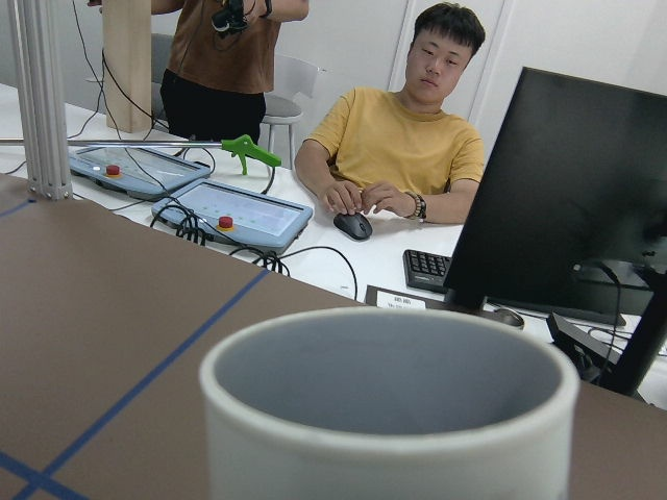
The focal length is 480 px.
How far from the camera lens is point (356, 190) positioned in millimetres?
1152

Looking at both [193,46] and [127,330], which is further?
[193,46]

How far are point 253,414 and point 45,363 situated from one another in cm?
49.9

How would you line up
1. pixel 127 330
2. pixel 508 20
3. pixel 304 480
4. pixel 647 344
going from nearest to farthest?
1. pixel 304 480
2. pixel 127 330
3. pixel 647 344
4. pixel 508 20

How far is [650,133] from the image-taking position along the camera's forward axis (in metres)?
0.592

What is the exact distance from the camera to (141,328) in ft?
1.863

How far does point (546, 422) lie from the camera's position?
0.097 meters

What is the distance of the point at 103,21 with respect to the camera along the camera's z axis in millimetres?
1353

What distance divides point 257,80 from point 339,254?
1035 millimetres

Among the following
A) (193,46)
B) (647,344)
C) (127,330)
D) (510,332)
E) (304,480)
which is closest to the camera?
(304,480)

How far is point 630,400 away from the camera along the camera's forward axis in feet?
1.983

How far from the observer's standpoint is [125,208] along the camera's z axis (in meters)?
1.041

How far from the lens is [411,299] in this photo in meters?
0.796

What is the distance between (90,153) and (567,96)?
3.537 ft

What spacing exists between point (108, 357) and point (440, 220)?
91.1 centimetres

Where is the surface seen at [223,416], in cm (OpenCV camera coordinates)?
(-2.3, 3.4, 9.9)

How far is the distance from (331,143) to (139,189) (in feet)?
1.986

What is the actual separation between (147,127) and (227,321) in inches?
44.11

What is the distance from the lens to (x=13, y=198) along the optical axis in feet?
2.554

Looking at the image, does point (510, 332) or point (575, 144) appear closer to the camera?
point (510, 332)

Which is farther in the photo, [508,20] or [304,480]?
[508,20]

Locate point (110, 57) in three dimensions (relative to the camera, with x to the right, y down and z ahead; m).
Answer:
(-0.647, -0.552, 1.392)

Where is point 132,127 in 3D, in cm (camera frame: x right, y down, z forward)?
(-61.5, -36.8, 146.8)
